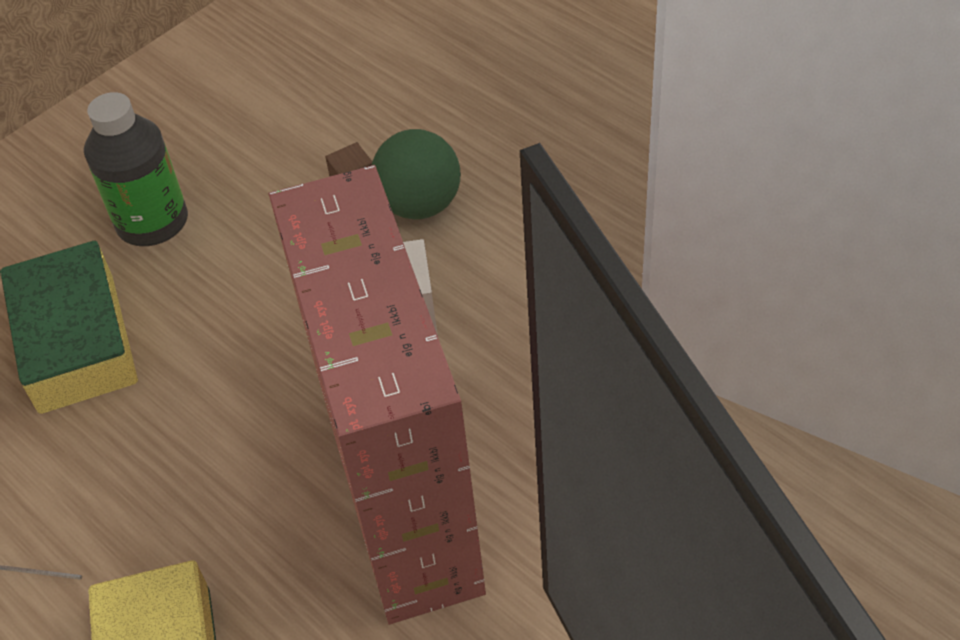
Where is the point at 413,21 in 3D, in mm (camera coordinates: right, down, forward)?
(-57, -257, 1143)

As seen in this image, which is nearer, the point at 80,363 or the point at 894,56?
the point at 894,56

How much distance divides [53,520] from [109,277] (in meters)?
0.187

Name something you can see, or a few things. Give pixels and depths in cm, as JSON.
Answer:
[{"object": "bottle", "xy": [133, 173], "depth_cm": 94.2}, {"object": "sponge", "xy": [67, 327], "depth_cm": 90.4}]

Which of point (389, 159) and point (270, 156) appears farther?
point (270, 156)

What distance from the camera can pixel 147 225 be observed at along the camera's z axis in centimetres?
98.3

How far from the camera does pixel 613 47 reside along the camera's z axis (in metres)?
1.106

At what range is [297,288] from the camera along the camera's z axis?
69.2cm

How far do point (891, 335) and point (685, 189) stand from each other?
0.143 meters

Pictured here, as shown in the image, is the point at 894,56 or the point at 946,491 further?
the point at 946,491

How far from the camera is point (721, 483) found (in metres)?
0.393

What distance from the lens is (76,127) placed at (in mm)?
1087

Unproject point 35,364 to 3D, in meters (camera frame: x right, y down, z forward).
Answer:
(-0.297, 0.030, 0.886)

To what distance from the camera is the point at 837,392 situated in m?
0.817

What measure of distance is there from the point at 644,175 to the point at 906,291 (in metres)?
0.325

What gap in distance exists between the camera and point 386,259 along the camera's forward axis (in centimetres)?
70.0

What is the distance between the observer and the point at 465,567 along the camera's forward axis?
772 mm

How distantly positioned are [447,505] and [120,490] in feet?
0.880
